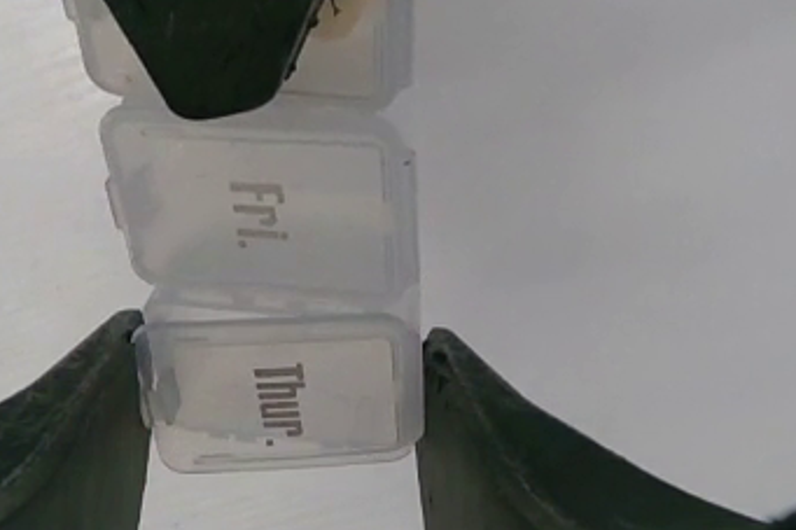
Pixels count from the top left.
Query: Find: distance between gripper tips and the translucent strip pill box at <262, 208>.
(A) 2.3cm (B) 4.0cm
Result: B
